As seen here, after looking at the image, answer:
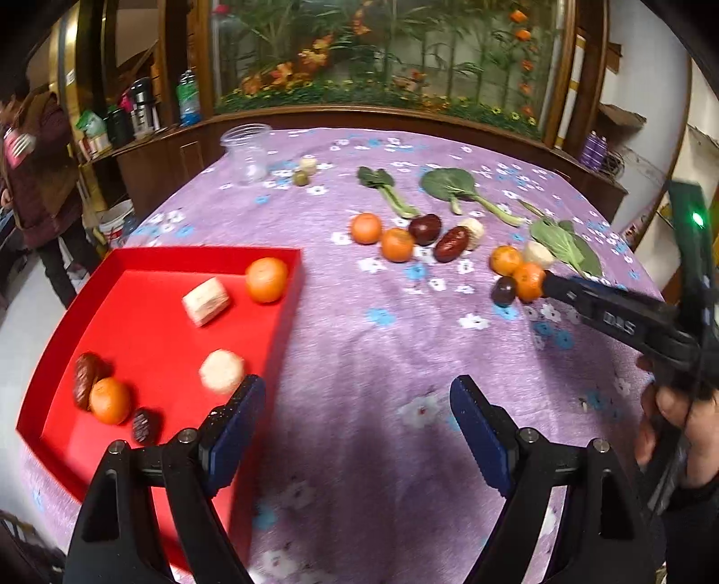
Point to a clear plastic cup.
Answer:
(246, 151)

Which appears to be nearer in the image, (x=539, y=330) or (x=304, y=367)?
(x=304, y=367)

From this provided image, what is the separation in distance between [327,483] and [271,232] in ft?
0.822

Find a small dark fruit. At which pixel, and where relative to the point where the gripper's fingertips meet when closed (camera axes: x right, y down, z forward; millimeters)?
[145, 425], offset (-137, 44, -6)

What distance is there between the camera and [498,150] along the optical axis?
1.100 m

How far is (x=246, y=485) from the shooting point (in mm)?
115

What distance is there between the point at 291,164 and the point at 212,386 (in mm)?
408

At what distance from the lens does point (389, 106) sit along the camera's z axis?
3.489 ft

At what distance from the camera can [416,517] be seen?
0.118 metres

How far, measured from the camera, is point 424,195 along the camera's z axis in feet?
1.213

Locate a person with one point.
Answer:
[36, 189]

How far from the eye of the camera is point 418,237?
270 mm

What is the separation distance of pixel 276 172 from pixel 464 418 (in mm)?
446

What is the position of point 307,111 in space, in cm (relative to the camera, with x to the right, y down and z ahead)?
(-23.4, -87.3, 102.7)

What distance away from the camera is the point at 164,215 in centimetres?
30.5

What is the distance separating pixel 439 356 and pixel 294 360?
0.341ft

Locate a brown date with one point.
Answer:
(84,380)

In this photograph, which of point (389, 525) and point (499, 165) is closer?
point (389, 525)

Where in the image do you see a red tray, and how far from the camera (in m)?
(295, 288), 0.205 m

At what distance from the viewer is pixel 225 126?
3.471 feet

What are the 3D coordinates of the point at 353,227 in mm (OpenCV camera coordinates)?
(-5, -76, 272)

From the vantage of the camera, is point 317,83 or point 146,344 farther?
point 317,83
